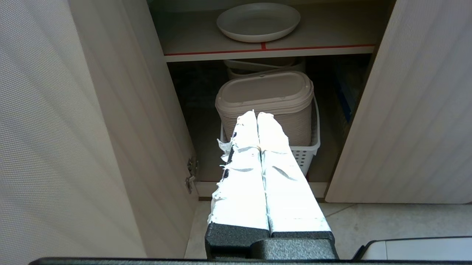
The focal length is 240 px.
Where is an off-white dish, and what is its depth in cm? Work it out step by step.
Pixel: (258, 22)
Edges: (216, 22), (298, 22)
Span in the image = 298 - 216 = 82 px
True span ≈ 19.6 cm
Distance from the camera = focal length * true span / span in the image = 240 * 19.6 / 82 = 57.4 cm
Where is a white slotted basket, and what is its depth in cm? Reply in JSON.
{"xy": [304, 153], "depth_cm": 61.7}
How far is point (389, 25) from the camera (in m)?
0.34
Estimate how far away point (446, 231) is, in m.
0.68
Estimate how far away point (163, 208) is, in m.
0.53
